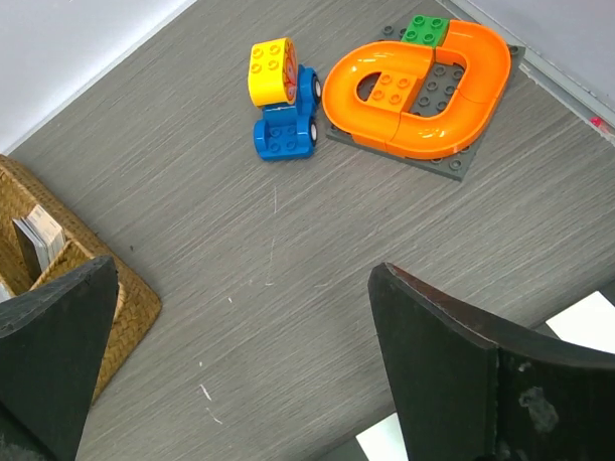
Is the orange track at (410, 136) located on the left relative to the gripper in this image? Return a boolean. false
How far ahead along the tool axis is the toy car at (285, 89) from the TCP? 24.6 centimetres
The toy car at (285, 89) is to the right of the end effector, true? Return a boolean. true
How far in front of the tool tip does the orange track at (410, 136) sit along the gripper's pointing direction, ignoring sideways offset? 19.9 centimetres
